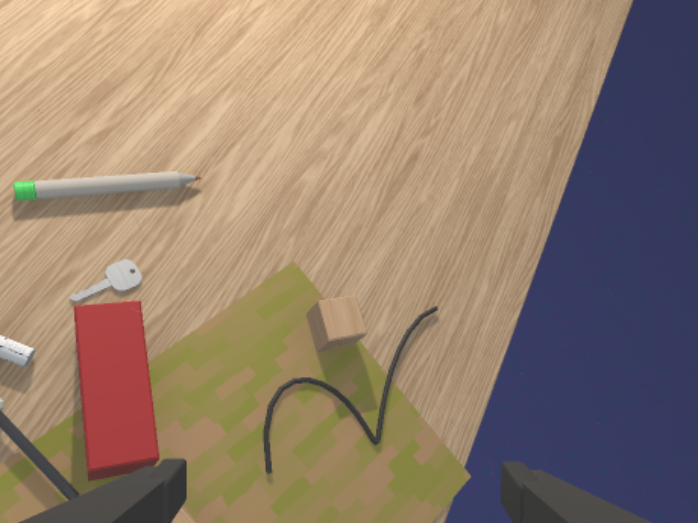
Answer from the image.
<question>What distance separates the cube near (336, 323) from the spot at pixel (372, 320) in millimeters?</question>
<answer>66 mm</answer>
<question>Say which is nearer to the lens: the cube near (336, 323) or the block near (114, 388).</question>
<answer>the block</answer>
<question>Is the spot at pixel (372, 320) set back farther from the camera than the spot at pixel (545, 463)? Yes or no?</question>
<answer>no</answer>
